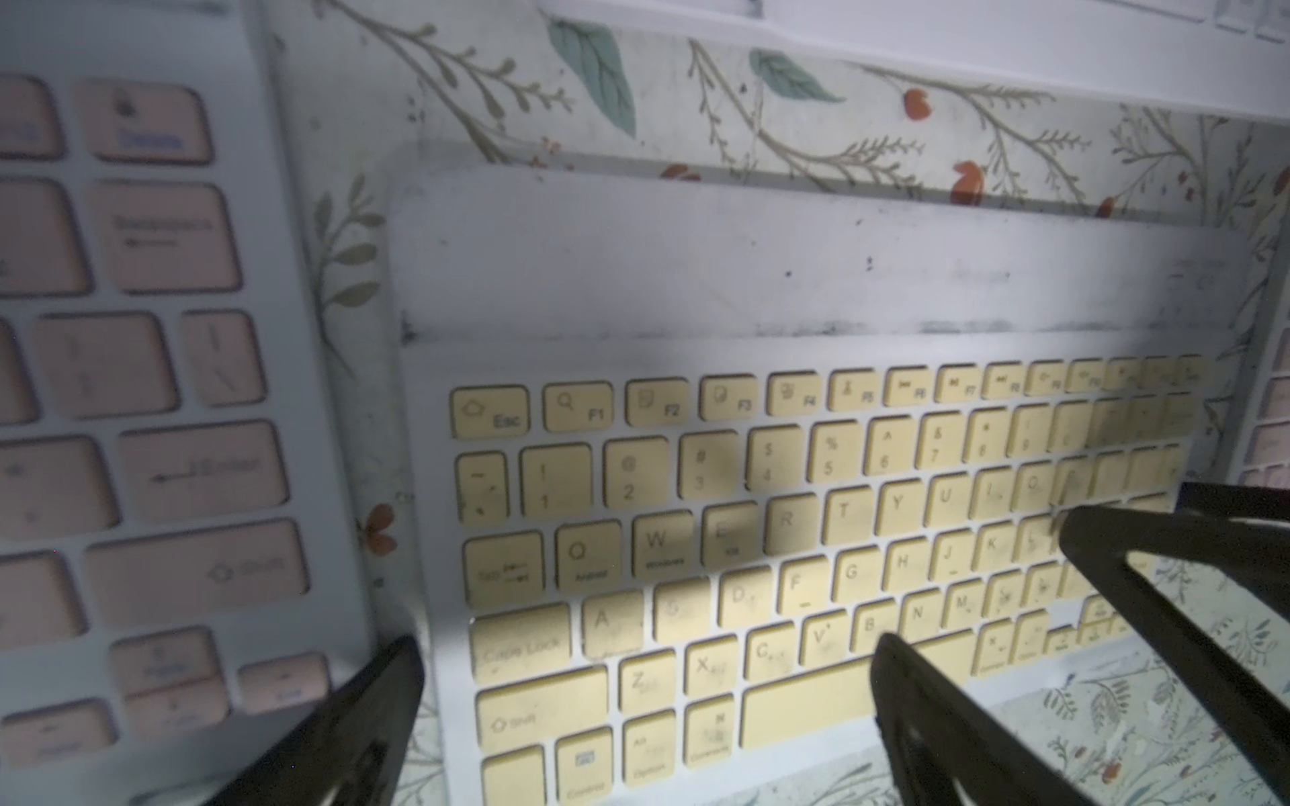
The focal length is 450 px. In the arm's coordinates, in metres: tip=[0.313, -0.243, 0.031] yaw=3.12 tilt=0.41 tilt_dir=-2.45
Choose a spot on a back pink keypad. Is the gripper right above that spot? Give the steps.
Back pink keypad: at (150, 539)
Where the gripper would land: (630, 626)
Error right in the picture ≈ -0.084 m
Error up in the picture ≈ 0.032 m
Picture right, in the arm's axes = (cos(yaw), sin(yaw)) = (cos(3.12), sin(3.12)) = (-1.000, 0.022)
Picture up, in the arm's axes = (-sin(yaw), cos(yaw)) = (-0.022, -1.000)
Move = error right × picture right + error up × picture up = -0.084 × (-1.000, 0.022) + 0.032 × (-0.022, -1.000) = (0.083, -0.034) m
New position = tip + move = (0.313, -0.243) + (0.083, -0.034) = (0.396, -0.277) m
Distance to move = √(0.083² + (-0.034)²) = 0.090 m
Lined up (within 0.02 m)? 0.090 ≥ 0.02, so no
